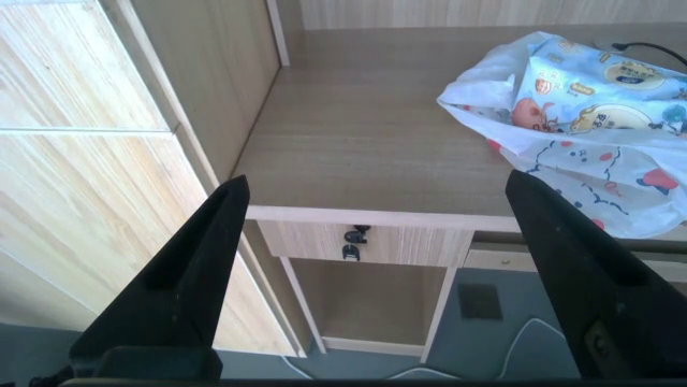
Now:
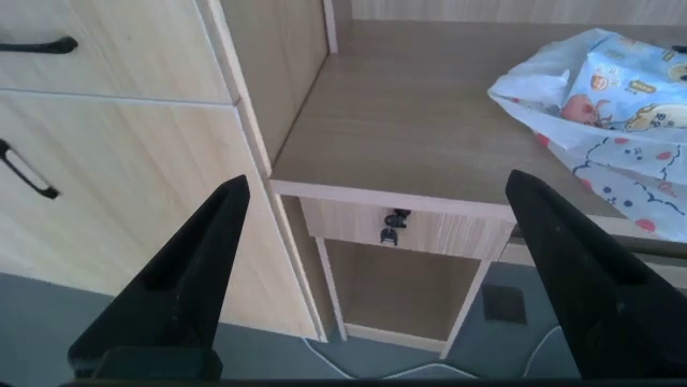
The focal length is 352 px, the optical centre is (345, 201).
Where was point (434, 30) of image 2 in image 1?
[386, 38]
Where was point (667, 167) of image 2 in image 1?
[609, 167]
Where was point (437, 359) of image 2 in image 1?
[418, 363]
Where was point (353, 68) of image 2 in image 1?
[306, 80]
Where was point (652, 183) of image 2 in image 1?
[598, 183]
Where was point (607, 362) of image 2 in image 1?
on the gripper
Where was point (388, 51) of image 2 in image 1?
[340, 61]
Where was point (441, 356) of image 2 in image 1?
[421, 360]
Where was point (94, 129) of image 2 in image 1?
[25, 164]
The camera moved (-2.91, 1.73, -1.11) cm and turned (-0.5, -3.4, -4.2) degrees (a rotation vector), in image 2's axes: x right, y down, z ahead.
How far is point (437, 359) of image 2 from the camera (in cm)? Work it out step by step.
Match in image 1: (418, 363)
Lens distortion: small
With the camera's turn undone = (418, 363) rotated by (0.5, 3.4, 4.2) degrees = (428, 367)
Parallax in x = 428 - 437 = -9 px, too small to triangulate
Depth ≈ 91.5 cm
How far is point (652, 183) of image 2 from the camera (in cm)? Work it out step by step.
Match in image 1: (598, 183)
Lens distortion: small
With the camera's turn undone = (598, 183) rotated by (0.5, 3.4, 4.2) degrees = (632, 199)
Parallax in x = 632 - 652 = -20 px
Pixels from centre = 632 - 345 = 287 px
Depth = (focal length · move right - pixels from centre · move ahead) / parallax = (352 · (-2.91) - 287 · (-1.11)) / (-20) = (-1024.32 - (-318.57)) / (-20) = -705.75 / (-20) = 35.3 cm
